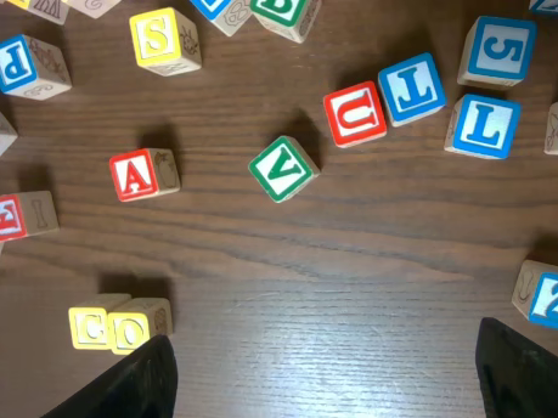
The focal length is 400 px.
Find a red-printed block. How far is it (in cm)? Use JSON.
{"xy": [351, 103], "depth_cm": 22.2}
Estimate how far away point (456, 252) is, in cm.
25.2
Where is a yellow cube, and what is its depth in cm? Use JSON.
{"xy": [88, 315], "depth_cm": 26.9}
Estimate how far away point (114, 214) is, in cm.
28.9
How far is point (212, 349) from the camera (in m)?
0.290
